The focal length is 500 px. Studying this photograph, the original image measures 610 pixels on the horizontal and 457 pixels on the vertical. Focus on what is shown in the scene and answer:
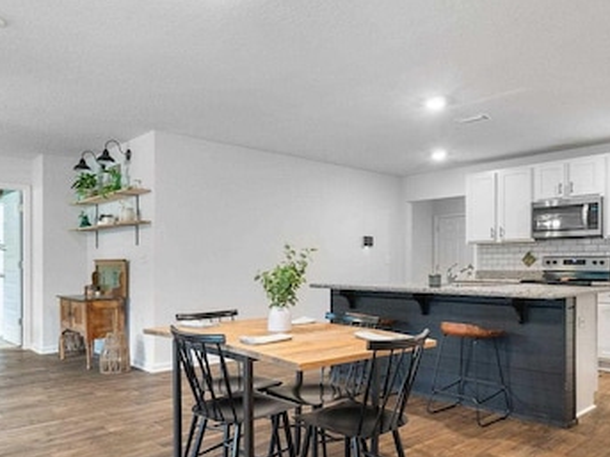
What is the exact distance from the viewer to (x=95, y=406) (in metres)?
4.04

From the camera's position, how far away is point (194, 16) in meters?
2.93

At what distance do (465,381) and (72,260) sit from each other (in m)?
5.30

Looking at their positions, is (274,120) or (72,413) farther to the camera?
(274,120)

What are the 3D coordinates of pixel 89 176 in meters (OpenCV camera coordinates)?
(-2.46, -0.57, 5.92)

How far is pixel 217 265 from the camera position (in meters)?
5.74

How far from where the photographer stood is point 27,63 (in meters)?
3.62

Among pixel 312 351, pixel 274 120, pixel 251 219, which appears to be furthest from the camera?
pixel 251 219

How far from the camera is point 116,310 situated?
5683 millimetres

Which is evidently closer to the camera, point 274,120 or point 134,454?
point 134,454

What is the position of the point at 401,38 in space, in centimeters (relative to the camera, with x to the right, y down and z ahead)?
(59, -114, 316)

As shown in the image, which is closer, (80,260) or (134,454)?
(134,454)

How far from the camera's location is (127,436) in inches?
131

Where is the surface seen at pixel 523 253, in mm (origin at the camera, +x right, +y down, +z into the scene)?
(2825, 338, 6391)

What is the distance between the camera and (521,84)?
3.96 m

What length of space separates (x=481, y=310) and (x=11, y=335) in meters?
6.69

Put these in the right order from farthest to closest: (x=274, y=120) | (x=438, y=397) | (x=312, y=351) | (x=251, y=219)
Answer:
(x=251, y=219) → (x=274, y=120) → (x=438, y=397) → (x=312, y=351)

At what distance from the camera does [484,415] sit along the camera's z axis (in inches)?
146

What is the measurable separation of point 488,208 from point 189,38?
4568 mm

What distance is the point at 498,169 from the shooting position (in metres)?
6.46

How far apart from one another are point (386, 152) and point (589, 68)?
2962 mm

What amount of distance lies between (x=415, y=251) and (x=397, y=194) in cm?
98

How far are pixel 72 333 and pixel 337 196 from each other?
3.89 metres
